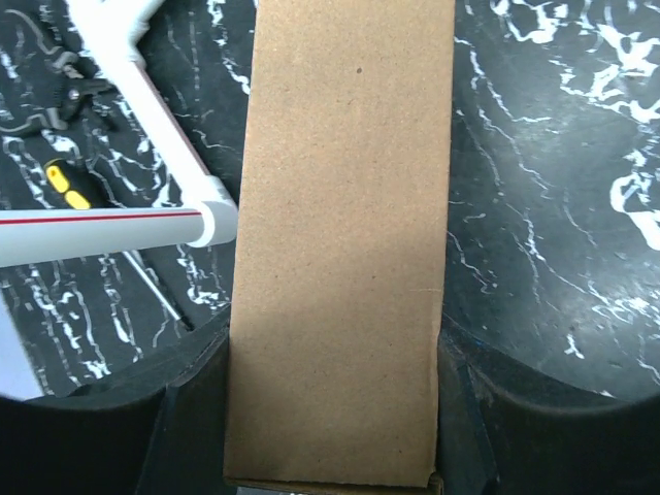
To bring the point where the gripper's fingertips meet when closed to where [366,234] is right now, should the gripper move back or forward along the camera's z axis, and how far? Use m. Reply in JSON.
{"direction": "back", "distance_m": 0.040}

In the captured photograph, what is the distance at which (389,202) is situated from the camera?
4.34 inches

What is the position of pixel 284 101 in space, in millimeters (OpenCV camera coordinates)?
(-12, -38, 116)

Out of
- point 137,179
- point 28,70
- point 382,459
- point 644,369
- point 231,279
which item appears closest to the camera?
point 382,459

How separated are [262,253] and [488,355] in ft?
0.189

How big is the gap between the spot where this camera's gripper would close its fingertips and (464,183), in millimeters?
177

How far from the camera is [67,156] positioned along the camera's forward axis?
43.4cm

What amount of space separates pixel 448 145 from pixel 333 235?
37 millimetres

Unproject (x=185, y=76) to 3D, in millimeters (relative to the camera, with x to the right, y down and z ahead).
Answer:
(-119, -141, 370)

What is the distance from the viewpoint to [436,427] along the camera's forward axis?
0.105 metres

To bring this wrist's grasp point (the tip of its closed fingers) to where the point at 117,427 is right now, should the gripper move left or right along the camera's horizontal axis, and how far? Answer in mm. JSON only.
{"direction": "left", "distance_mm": 28}

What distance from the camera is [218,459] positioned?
0.321ft

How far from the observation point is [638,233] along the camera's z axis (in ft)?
0.833

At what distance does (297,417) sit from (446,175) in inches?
2.71

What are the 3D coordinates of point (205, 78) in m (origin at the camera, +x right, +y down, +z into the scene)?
(-0.100, -0.136, 0.362)

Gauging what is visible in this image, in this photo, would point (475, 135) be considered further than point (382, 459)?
Yes

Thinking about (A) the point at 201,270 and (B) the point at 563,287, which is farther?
(A) the point at 201,270

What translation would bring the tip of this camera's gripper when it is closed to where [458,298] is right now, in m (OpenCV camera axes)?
(0.086, 0.015, 0.150)

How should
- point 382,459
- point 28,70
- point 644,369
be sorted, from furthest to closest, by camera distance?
point 28,70
point 644,369
point 382,459

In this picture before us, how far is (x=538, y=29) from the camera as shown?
26.4 cm

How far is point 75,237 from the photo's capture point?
0.224 metres

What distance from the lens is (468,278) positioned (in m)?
0.295

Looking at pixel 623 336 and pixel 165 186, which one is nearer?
pixel 623 336

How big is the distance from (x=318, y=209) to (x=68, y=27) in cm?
43.2

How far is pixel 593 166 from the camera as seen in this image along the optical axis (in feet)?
0.852

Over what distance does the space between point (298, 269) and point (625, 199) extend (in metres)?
0.234

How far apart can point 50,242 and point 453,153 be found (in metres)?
0.235
